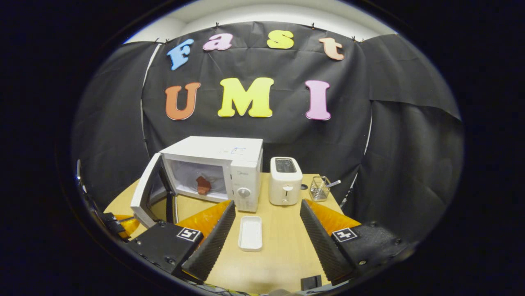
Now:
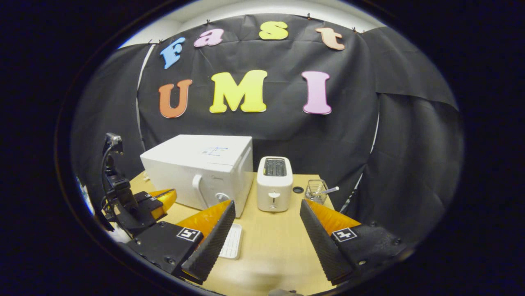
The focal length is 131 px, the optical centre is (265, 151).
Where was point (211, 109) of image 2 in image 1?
[220, 113]
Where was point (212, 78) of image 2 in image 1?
[221, 83]
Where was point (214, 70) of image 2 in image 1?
[223, 75]
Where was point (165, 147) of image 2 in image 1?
[184, 146]
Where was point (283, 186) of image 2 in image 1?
[295, 180]
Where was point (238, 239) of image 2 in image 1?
[257, 230]
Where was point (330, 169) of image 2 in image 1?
[329, 170]
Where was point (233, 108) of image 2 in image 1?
[241, 113]
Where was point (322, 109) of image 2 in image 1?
[323, 116]
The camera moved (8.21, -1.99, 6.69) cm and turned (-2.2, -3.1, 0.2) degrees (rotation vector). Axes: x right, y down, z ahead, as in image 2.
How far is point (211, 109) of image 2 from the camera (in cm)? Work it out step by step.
In image 1: (220, 113)
Lens distortion: too large to triangulate
Estimated depth ≈ 76.1 cm
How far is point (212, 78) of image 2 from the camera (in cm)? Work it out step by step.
In image 1: (221, 83)
Lens distortion: too large to triangulate
Estimated depth ≈ 68.3 cm
